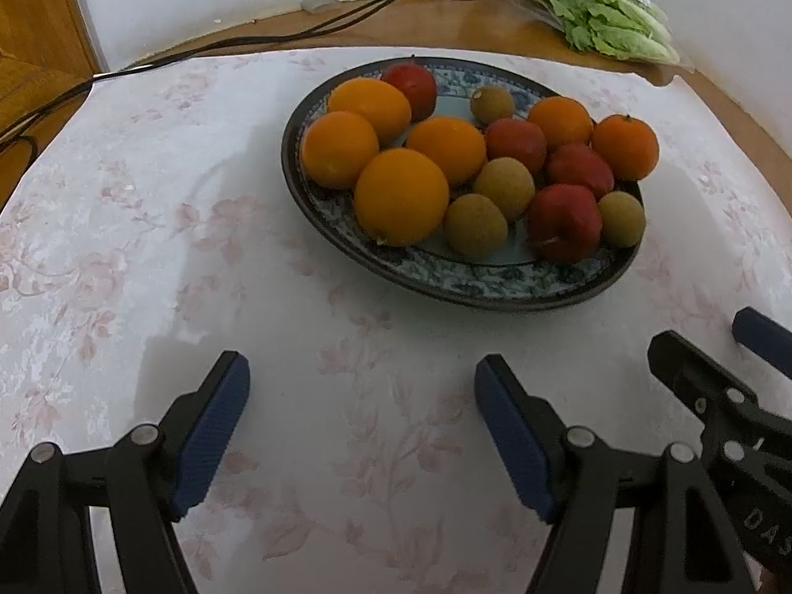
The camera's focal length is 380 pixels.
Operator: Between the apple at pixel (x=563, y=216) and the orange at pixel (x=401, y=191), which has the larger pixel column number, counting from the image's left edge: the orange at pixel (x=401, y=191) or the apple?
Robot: The apple
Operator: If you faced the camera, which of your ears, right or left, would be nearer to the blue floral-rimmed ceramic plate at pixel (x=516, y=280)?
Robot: Left
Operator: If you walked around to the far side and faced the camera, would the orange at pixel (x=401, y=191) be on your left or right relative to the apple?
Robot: Right
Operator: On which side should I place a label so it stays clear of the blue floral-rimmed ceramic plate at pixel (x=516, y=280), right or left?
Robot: Left
